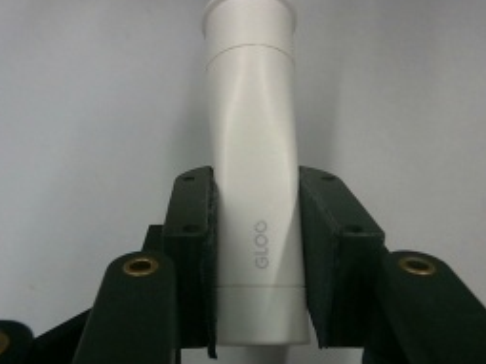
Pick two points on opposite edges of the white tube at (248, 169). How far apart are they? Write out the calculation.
Actual size ≈ 1.7 cm
Endpoints: (216, 171), (296, 167)
Apparent size = √((296 − 216)² + (171 − 167)²) = 80 px
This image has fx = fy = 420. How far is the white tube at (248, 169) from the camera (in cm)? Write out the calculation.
Depth = focal length × actual size ÷ apparent size = 420 × 1.7 ÷ 80 = 8.9 cm
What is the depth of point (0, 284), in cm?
12.5
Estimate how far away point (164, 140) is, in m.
0.15
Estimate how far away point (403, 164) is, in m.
0.14
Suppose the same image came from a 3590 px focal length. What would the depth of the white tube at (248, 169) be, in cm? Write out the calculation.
Depth = focal length × actual size ÷ apparent size = 3590 × 1.7 ÷ 80 = 76.3 cm
